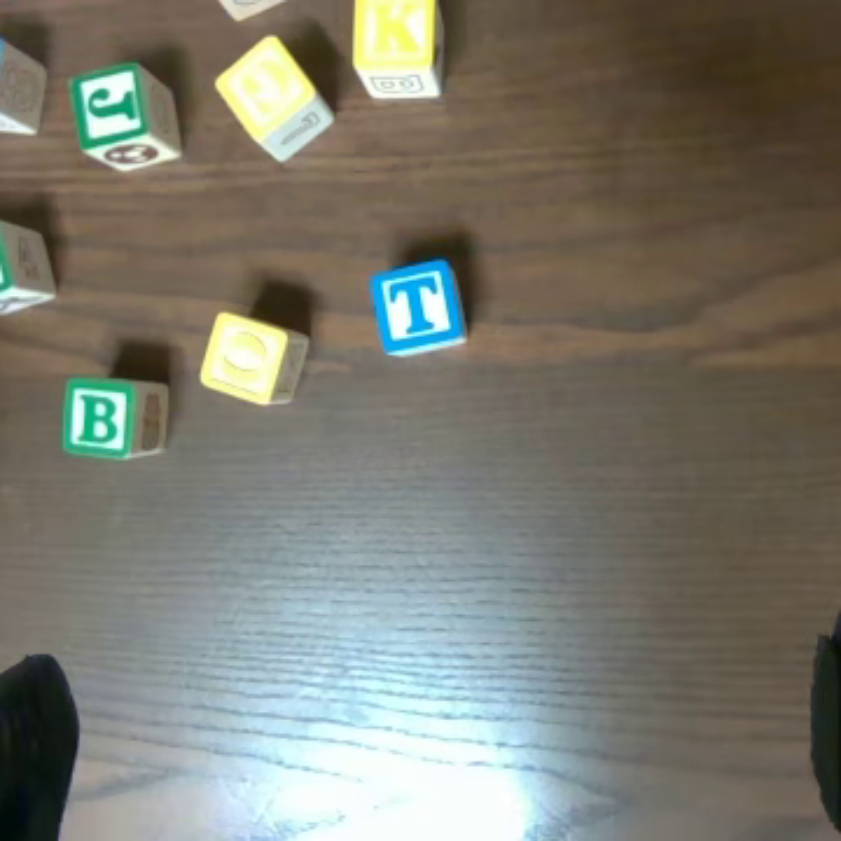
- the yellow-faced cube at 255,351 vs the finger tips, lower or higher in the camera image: higher
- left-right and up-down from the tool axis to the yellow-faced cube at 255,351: 0.066 meters left / 0.028 meters down
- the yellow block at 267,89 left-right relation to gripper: left
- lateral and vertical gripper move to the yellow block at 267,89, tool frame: 0.061 meters left / 0.065 meters up
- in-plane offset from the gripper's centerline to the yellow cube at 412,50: 0.006 meters left / 0.079 meters up
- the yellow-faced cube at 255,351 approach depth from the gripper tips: 0.206 meters
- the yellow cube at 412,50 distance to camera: 0.280 meters
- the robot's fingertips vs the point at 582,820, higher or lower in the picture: higher
